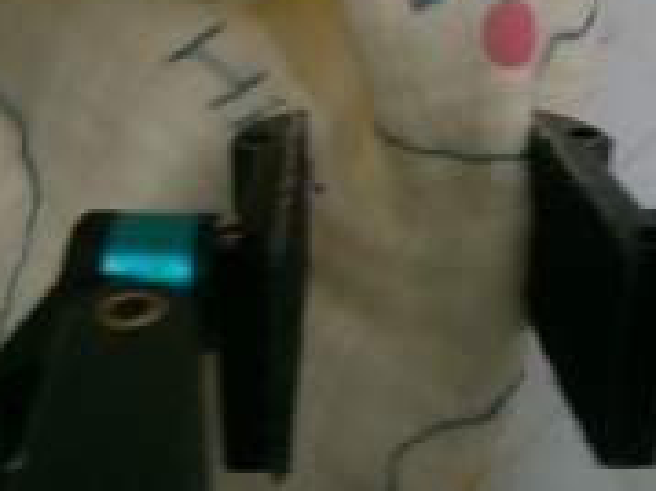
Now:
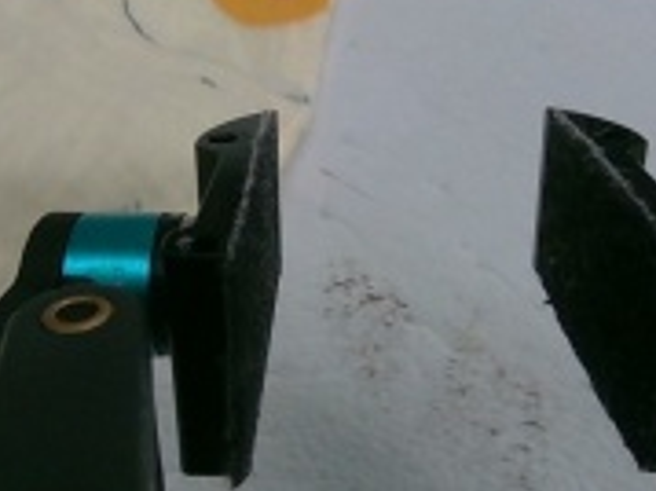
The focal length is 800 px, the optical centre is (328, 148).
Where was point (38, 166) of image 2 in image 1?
out of view
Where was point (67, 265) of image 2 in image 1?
on the gripper
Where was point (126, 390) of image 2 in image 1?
on the gripper
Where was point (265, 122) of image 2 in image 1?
on the gripper
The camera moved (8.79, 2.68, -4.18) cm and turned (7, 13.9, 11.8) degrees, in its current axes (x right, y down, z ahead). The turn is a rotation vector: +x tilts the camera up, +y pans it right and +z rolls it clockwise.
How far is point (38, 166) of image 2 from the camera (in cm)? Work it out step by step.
In image 1: out of view, so can't triangulate
Estimated depth ≈ 17.1 cm
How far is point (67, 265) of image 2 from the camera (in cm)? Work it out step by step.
In image 1: it moves with the camera, so can't triangulate
Estimated depth ≈ 7.9 cm
